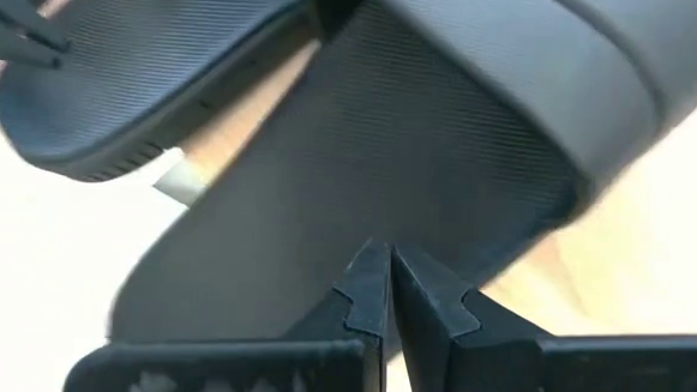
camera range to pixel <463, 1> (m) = 0.105
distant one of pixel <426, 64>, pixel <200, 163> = pixel <200, 163>
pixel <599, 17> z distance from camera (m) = 0.098
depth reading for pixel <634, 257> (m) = 0.244
